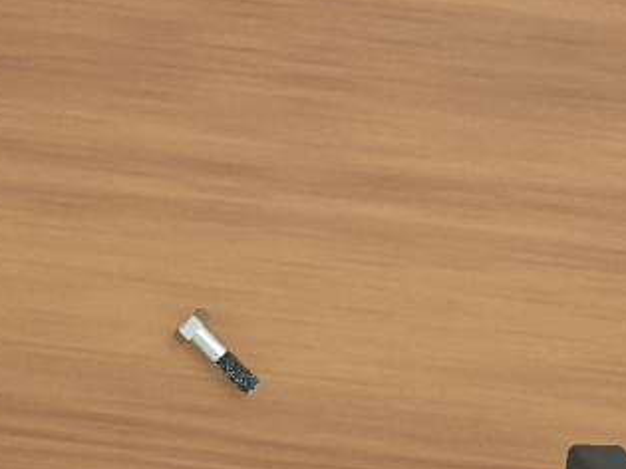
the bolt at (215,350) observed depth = 223 millimetres
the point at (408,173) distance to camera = 236 millimetres
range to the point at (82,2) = 228 millimetres
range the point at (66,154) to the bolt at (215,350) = 66 millimetres
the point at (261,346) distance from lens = 231 millimetres
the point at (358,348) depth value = 234 millimetres
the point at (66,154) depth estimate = 227 millimetres
